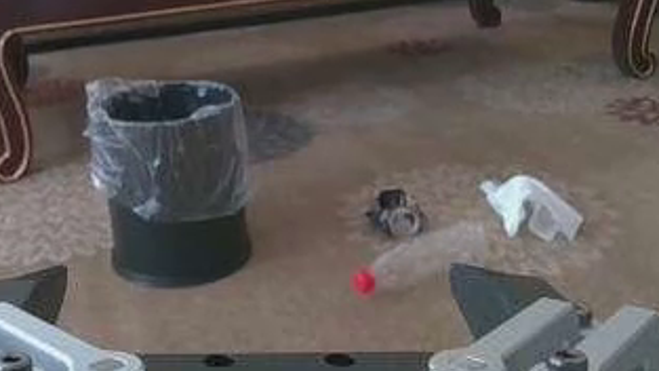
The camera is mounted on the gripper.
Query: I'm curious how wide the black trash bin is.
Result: About 8.6 in.
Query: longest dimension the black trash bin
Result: About 12.9 in.
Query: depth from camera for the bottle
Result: About 47.7 in.
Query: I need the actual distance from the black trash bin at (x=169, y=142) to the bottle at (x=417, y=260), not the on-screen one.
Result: About 15.8 in.
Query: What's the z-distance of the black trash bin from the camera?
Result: About 46.0 in.
